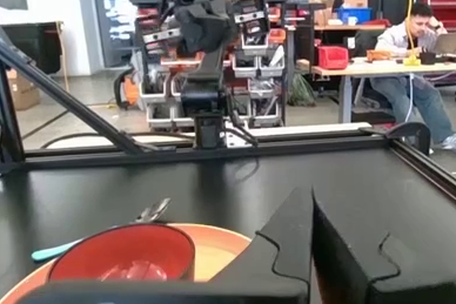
Query: Find the left/right offset of the blue-handled utensil relative to the tips of the gripper. Answer in inches. Positive means right.
Result: -6.9
Query: tell me up or down in the wrist image to point at the plate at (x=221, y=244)
Result: down
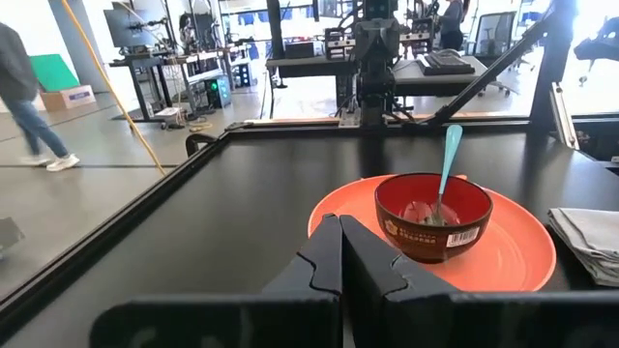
Query: Find the left/right offset of the bowl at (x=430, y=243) relative to the tips of the gripper. Answer in inches. Count right as positive.
Result: 4.0
Query: tell me up or down in the wrist image to point at the plate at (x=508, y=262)
Result: down
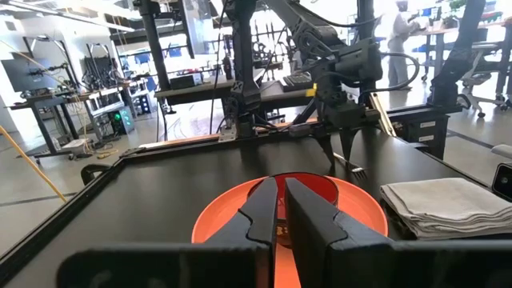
Query: Find the left/right offset of the silver fork relative to the tips of the gripper. Answer in inches. Count right as positive.
Result: 7.2
